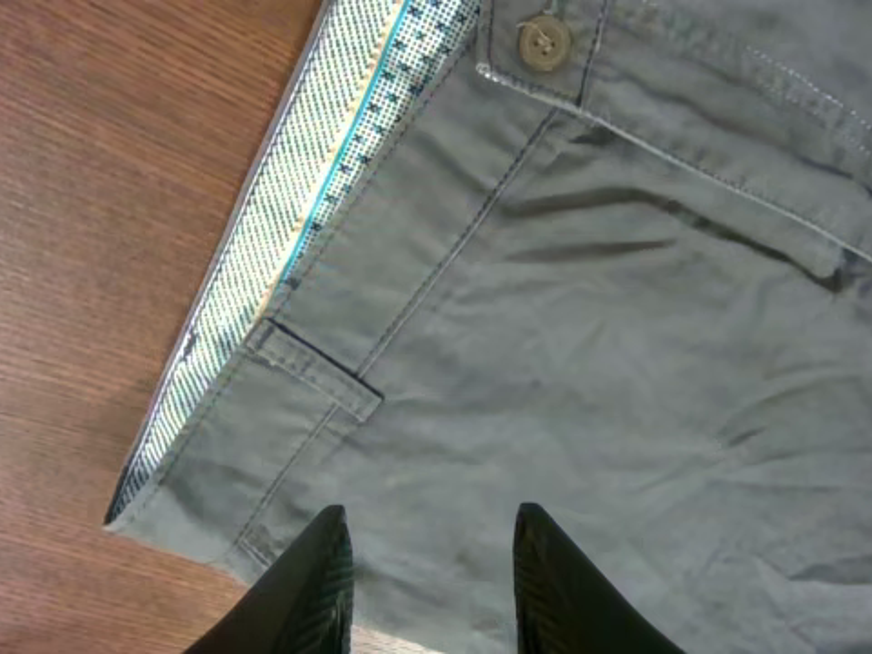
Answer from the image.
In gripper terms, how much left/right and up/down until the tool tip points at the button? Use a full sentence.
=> The offset is 3.3 cm to the right and 7.2 cm up.
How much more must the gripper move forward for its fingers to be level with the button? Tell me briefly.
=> Looks like 13.5 cm.
